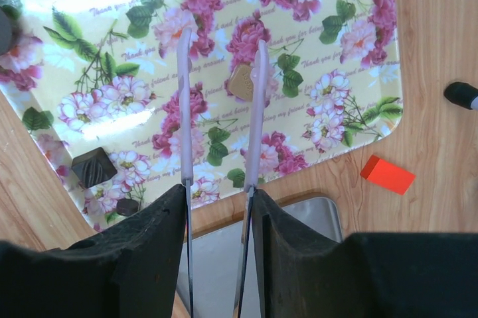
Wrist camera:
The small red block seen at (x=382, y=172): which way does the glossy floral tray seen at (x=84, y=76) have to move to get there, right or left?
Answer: Right.
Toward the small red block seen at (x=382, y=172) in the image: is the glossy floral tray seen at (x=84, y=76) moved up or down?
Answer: Down.
